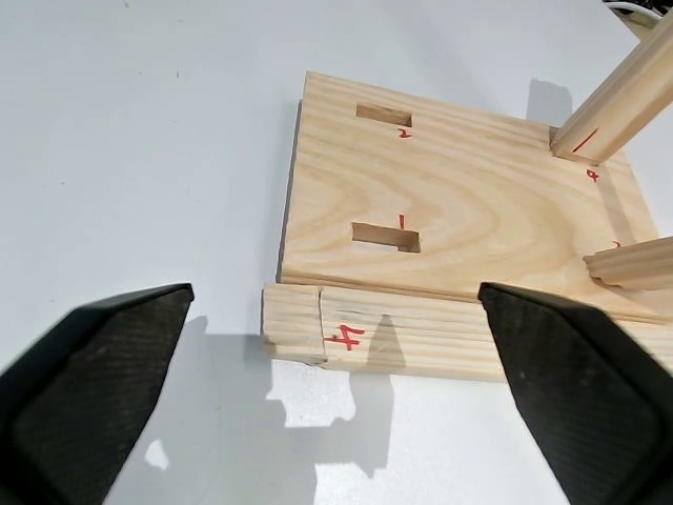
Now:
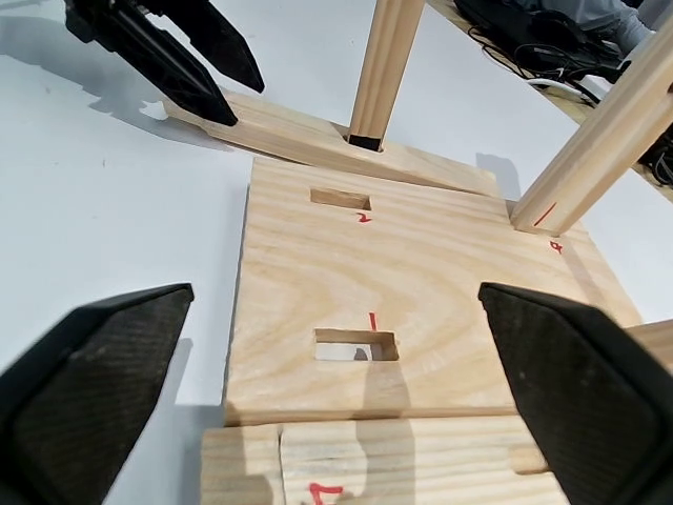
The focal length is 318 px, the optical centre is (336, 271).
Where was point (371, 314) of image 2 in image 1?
[401, 215]
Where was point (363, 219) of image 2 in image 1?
[403, 135]
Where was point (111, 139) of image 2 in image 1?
[184, 54]
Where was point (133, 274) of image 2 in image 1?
[208, 170]
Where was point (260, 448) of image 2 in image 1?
[305, 299]
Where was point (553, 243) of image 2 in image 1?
[590, 172]
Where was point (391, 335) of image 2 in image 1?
[416, 233]
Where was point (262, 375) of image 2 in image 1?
[309, 249]
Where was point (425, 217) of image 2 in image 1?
[464, 137]
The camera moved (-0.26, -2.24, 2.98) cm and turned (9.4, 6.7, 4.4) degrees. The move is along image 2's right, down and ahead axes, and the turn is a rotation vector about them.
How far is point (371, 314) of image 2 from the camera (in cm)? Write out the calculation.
Match in image 1: (401, 215)
Lens distortion: small
With the camera's turn undone = (401, 215) rotated by (-9.4, -6.7, -4.4) degrees = (360, 265)
Parallax in y = 265 − 314 = -49 px
Pixels from centre = 265 − 271 = -6 px
Depth = (focal length × move down − pixels from centre × move ahead) / parallax = (318 × (-2.24) − (-6) × 2.98) / (-49) = (-712.32 − (-17.88)) / (-49) = -694.44 / (-49) = 14.2 cm
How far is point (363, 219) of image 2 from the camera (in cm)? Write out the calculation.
Match in image 1: (403, 135)
Lens distortion: small
With the camera's turn undone = (403, 135) rotated by (-9.4, -6.7, -4.4) degrees = (354, 192)
Parallax in y = 192 − 219 = -27 px
Pixels from centre = 192 − 271 = -79 px
Depth = (focal length × move down − pixels from centre × move ahead) / parallax = (318 × (-2.24) − (-79) × 2.98) / (-27) = (-712.32 − (-235.42)) / (-27) = -476.9 / (-27) = 17.7 cm
